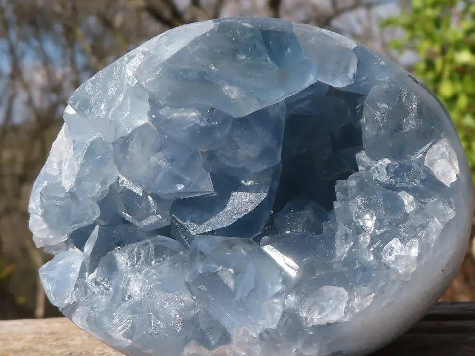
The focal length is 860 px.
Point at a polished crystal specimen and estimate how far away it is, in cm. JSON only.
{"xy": [250, 199], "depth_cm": 21.0}
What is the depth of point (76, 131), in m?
0.215
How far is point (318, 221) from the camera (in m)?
0.218
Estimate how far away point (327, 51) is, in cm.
20.5
